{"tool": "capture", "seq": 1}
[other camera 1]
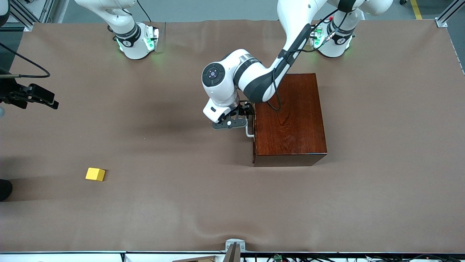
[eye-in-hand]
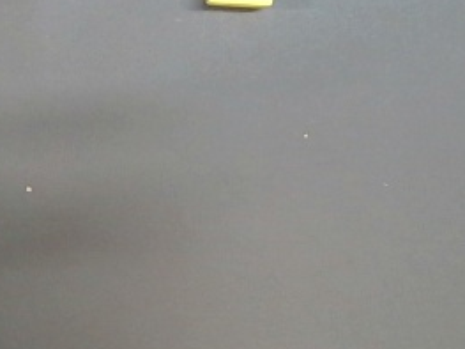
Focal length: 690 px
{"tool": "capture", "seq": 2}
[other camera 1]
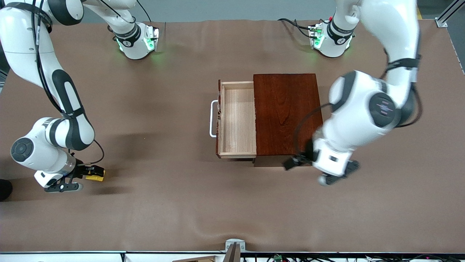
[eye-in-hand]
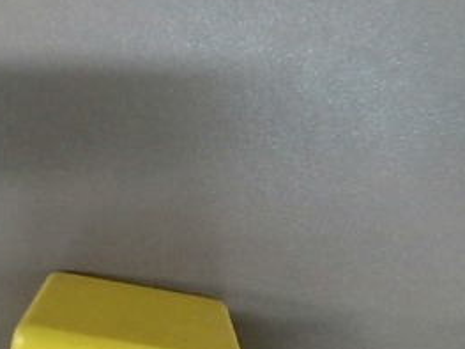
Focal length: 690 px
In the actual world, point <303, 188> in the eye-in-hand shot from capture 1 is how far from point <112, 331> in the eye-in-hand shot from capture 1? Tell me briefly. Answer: About 0.216 m, straight-line.
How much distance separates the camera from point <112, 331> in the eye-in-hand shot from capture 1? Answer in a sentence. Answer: It's about 0.626 m away.
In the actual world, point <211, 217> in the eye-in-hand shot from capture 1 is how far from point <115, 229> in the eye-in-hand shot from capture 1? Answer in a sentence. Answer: That's roughly 0.085 m.
